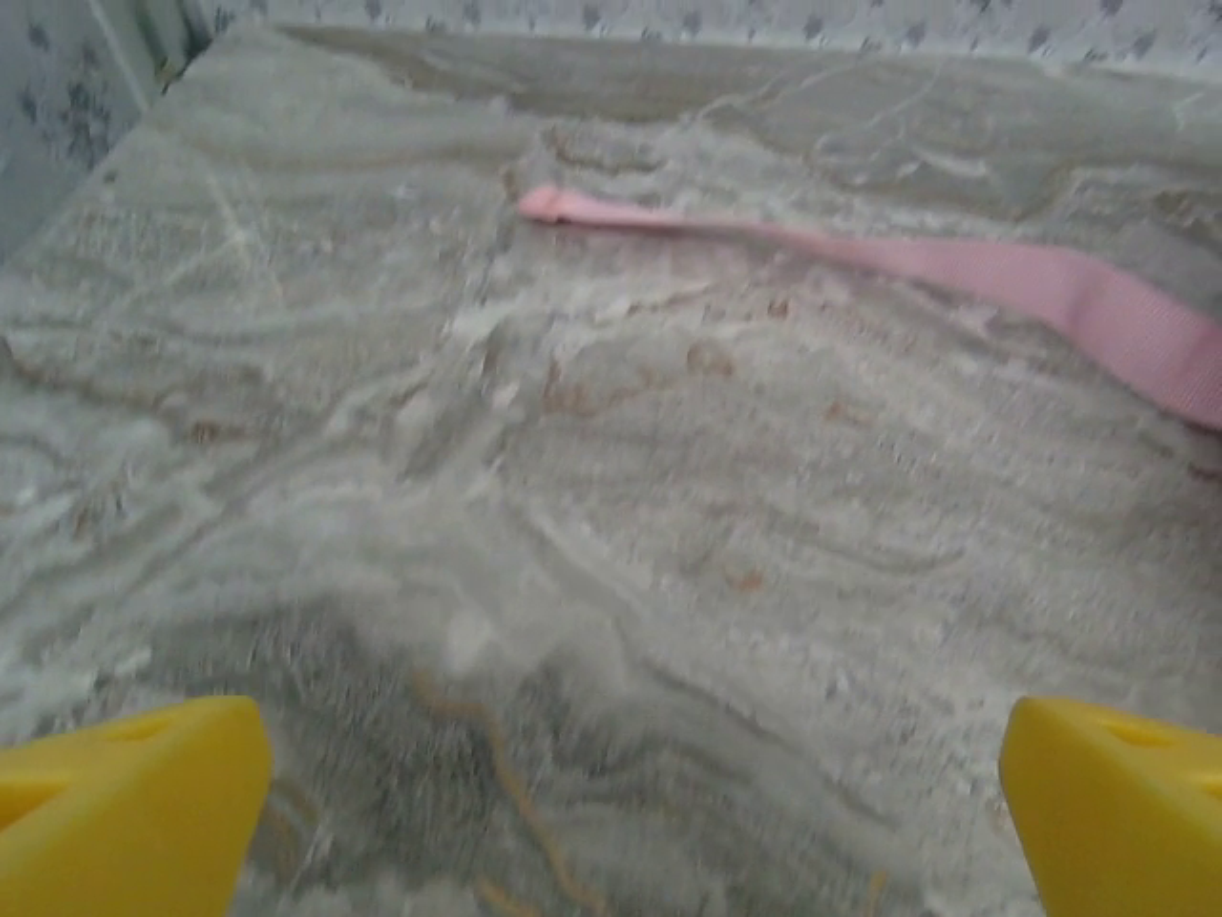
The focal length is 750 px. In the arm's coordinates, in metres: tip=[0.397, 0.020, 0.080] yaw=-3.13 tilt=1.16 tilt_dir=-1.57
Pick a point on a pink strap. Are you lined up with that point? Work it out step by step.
Pink strap: pixel (955, 268)
Going straight down, the gripper lands at: (623, 864)
Error right in the picture ≈ 0.111 m
Error up in the picture ≈ 0.180 m
Picture right, in the arm's axes = (cos(yaw), sin(yaw)) = (cos(-3.13), sin(-3.13)) = (-1.000, -0.012)
Picture up, in the arm's axes = (-sin(yaw), cos(yaw)) = (0.012, -1.000)
Move = error right * picture right + error up * picture up = 0.111 * (-1.000, -0.012) + 0.180 * (0.012, -1.000) = (-0.109, -0.181) m
New position = tip + move = (0.397, 0.020) + (-0.109, -0.181) = (0.288, -0.161) m
Length of the move = sqrt((-0.109)^2 + (-0.181)^2) = 0.211 m
Lined up (within 0.02 m)? 0.211 >= 0.02, so no
